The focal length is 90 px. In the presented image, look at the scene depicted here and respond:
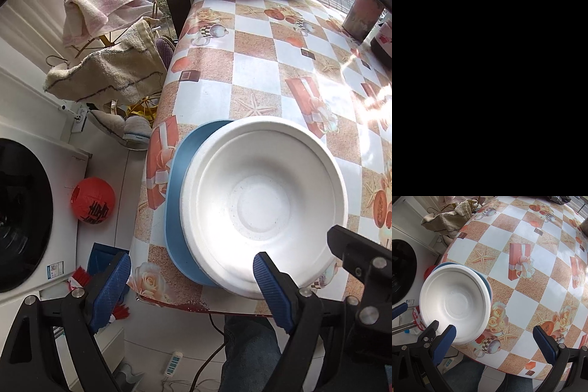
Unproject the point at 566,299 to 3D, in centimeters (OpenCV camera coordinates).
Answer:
(22.3, 1.3, 20.4)

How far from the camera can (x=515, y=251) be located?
0.742 ft

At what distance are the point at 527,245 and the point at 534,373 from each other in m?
0.409

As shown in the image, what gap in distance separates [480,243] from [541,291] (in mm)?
207

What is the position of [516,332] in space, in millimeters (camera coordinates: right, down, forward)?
(67, 97, 216)

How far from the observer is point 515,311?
0.715 feet

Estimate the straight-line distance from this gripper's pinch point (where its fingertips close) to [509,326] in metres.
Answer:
0.108

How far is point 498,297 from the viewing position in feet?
0.739

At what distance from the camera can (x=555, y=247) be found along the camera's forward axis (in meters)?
0.216

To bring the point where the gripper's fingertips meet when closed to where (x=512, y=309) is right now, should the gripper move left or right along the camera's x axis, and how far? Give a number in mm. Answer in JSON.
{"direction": "right", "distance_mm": 49}

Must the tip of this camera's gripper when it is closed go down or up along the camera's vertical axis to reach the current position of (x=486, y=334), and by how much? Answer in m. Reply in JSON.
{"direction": "down", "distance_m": 0.061}

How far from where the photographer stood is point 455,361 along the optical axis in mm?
786

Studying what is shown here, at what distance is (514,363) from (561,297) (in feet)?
0.780

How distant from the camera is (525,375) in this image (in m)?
0.202

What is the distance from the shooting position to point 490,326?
0.224m

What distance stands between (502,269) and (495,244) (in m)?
0.075

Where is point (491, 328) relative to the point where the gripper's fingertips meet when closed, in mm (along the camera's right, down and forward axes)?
(-5, 43, 97)

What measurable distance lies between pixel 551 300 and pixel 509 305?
0.388 feet

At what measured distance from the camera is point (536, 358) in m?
0.204

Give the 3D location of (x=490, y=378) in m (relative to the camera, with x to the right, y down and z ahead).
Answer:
(-0.012, 1.016, 0.770)

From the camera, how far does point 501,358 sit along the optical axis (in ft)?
0.710

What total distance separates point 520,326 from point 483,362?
0.152 metres
